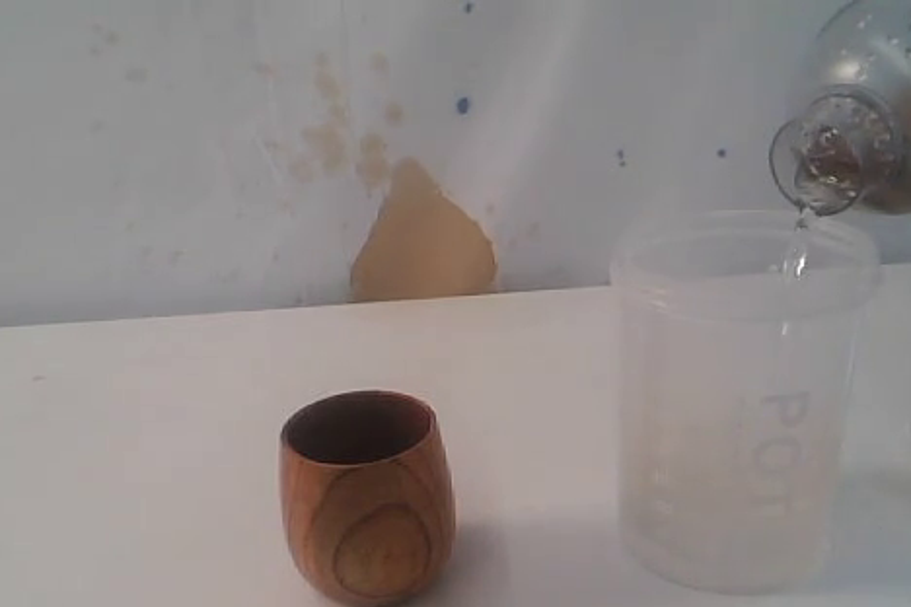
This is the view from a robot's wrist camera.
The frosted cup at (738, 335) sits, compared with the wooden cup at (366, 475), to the right in the photo.
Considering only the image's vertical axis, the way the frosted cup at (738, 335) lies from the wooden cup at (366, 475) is up.
